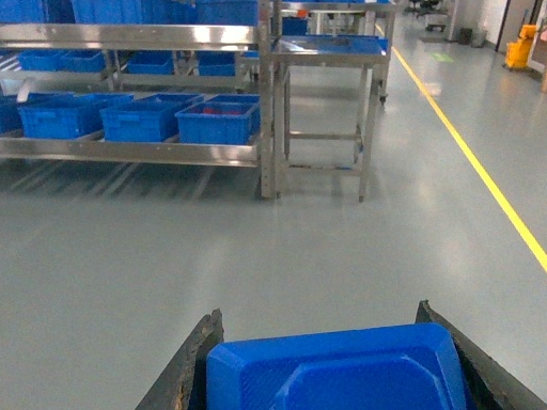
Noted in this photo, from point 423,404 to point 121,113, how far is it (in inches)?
92.74

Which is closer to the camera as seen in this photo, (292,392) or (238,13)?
(292,392)

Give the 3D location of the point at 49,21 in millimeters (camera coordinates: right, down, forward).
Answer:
(-1016, -832, 2035)

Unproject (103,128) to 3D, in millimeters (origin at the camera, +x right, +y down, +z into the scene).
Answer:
(-969, -432, 2508)

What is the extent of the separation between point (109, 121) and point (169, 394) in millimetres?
2380

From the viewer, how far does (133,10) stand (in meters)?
1.983

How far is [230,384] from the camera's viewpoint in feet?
0.219

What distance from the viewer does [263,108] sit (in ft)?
7.204

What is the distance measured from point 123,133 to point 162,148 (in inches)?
9.44

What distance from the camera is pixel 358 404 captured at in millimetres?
64

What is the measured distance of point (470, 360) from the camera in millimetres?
73

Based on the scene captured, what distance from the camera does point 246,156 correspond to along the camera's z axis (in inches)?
86.01

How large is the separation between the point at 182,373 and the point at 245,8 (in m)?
2.484

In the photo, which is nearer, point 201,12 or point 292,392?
point 292,392

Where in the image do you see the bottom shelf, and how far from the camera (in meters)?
(99, 147), 2.246 meters

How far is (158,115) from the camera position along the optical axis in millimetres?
2203

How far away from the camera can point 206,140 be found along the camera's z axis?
7.173 ft
